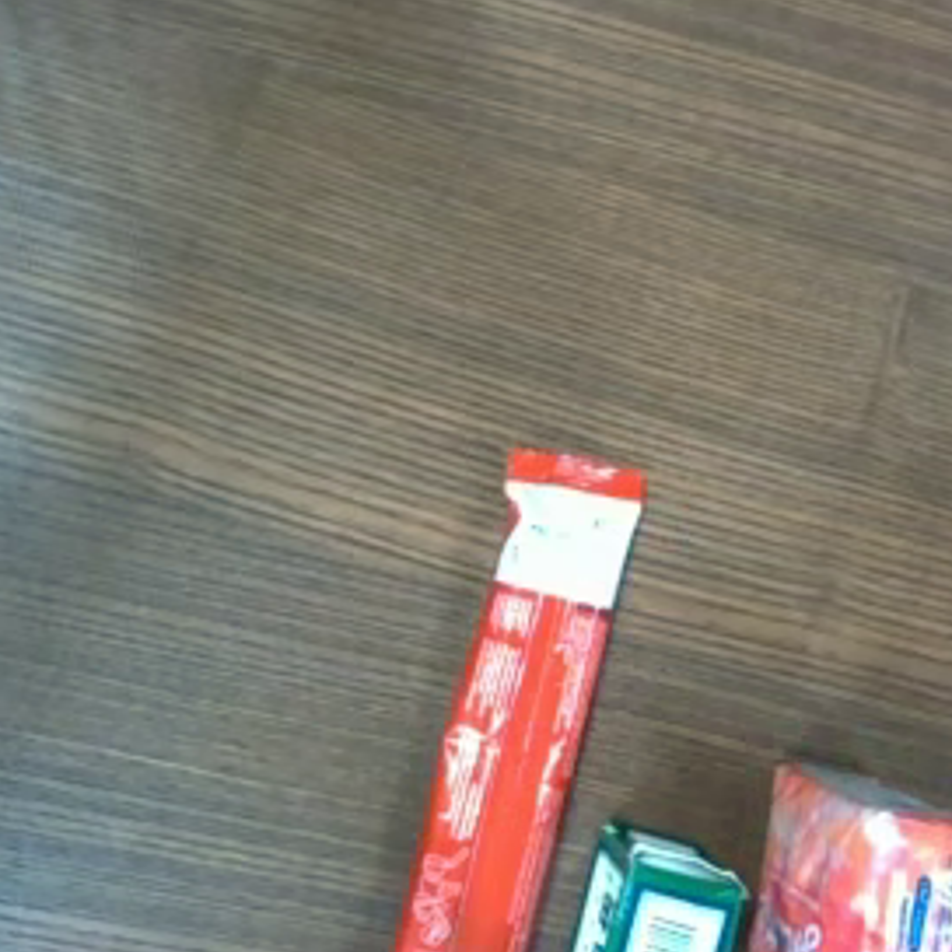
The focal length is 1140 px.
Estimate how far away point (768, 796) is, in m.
0.26
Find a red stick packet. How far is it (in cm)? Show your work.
Pixel: (579, 495)
Endpoints: (439, 763), (565, 794)
Span in the image = sqrt((565 - 439)^2 + (794 - 763)^2) = 130 px
True span ≈ 2.8 cm
Depth = focal length * true span / span in the image = 1140 * 2.8 / 130 = 24.6 cm
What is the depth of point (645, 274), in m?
0.27
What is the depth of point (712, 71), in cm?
27.6
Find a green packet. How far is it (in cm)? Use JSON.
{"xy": [663, 904], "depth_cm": 22.4}
